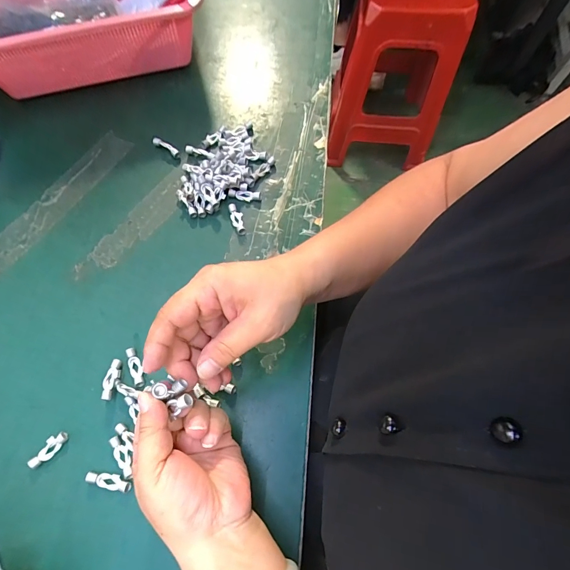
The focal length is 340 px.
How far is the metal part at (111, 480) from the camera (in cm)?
28.6
